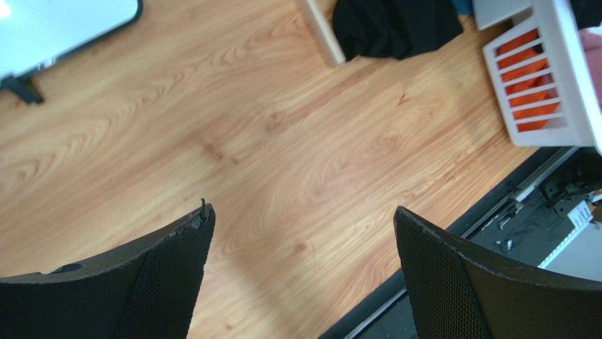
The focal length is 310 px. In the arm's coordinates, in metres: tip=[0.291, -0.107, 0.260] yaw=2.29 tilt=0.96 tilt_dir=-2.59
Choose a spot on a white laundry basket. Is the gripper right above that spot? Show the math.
White laundry basket: pixel (571, 128)
Spot straight below the gripper: (258, 198)
Gap right in the picture ≈ 0.388 m
Gap up in the picture ≈ 0.094 m
Picture right, in the arm's axes = (cos(yaw), sin(yaw)) = (cos(2.29), sin(2.29)) = (-0.659, 0.752)
Picture up, in the arm's axes = (-sin(yaw), cos(yaw)) = (-0.752, -0.659)
Move = gap right · picture right + gap up · picture up = 0.388 · (-0.659, 0.752) + 0.094 · (-0.752, -0.659) = (-0.326, 0.230) m
Goal = tip + move = (0.291, -0.107) + (-0.326, 0.230) = (-0.035, 0.123) m
Length of the move = √((-0.326)² + 0.230²) = 0.399 m
Lined up (within 0.02 m)? 0.399 ≥ 0.02, so no
